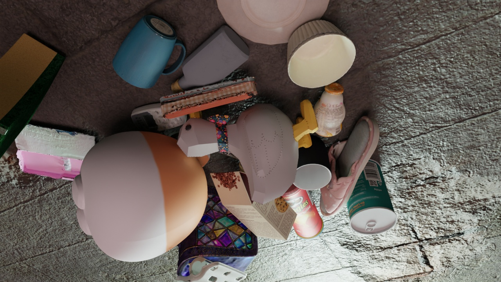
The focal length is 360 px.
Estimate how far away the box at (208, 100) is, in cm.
66.8
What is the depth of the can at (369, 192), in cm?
82.2
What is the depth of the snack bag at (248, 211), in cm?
81.0
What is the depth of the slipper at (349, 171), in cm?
79.3
